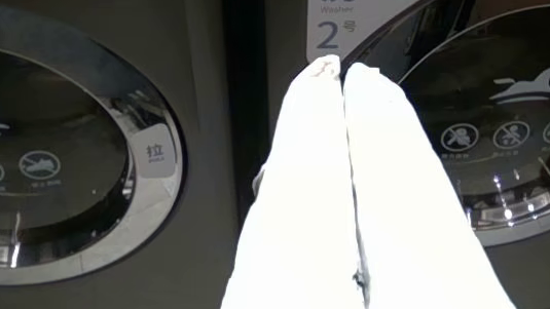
Relative to the camera, the spot at pixel (253, 81) sits at a depth of ninety-one centimetres.
The real-world distance between the spot at pixel (6, 82) and the spot at pixel (103, 250) is approximately thirty-four centimetres.
Between the spot at pixel (31, 279) and the spot at pixel (6, 174), the one lying at greater depth is the spot at pixel (31, 279).
In this image, the depth of the spot at pixel (13, 269) is roughly one hundred five centimetres.
Measured from the camera, the spot at pixel (103, 250) is one hundred five centimetres away.
In this image, the depth of the spot at pixel (175, 223) is roughly one hundred four centimetres.
From the viewpoint of this photo, the spot at pixel (6, 82) is eighty-one centimetres away.
The Euclidean distance from the spot at pixel (253, 81) to the spot at pixel (13, 269) measures forty-nine centimetres.
